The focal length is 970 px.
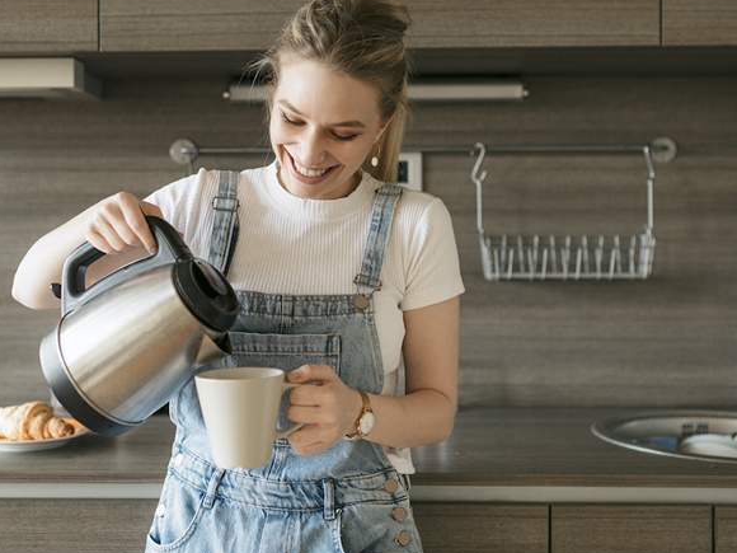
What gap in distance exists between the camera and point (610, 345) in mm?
2062

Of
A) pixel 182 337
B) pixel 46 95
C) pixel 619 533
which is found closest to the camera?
pixel 182 337

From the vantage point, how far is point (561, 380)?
6.76 ft

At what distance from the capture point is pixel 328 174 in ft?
3.86

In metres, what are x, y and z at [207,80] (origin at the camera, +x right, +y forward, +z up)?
(-0.34, 2.03, 0.41)

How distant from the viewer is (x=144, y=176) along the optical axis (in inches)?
80.3

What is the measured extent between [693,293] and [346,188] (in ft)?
3.42

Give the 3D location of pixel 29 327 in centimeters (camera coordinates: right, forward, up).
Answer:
(-72, 206, -11)

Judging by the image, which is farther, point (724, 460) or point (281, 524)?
point (724, 460)

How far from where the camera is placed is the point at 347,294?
49.6 inches

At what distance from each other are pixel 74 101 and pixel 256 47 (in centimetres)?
53

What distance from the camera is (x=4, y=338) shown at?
206 cm

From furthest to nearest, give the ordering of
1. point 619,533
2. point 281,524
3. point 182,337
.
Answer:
point 619,533
point 281,524
point 182,337

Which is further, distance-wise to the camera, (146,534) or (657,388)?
(657,388)

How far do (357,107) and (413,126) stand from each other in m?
0.90

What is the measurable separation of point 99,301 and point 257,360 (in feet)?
0.84

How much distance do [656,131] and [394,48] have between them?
1029 mm

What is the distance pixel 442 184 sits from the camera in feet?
6.71

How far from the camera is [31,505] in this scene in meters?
1.50

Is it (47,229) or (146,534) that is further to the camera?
(47,229)

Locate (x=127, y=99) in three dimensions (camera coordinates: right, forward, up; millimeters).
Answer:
(-509, 2035, 373)

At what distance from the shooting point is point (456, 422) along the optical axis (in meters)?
1.88

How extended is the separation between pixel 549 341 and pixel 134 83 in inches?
40.7
